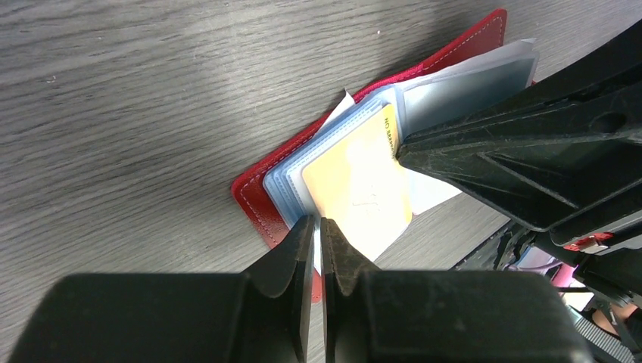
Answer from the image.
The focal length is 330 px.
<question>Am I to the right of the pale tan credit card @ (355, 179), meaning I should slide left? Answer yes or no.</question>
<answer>No.</answer>
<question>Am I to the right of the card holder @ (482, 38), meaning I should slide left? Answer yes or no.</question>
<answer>No.</answer>
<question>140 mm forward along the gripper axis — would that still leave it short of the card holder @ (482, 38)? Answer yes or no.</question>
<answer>No.</answer>
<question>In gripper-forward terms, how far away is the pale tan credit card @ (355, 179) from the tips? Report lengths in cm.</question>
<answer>1.8</answer>
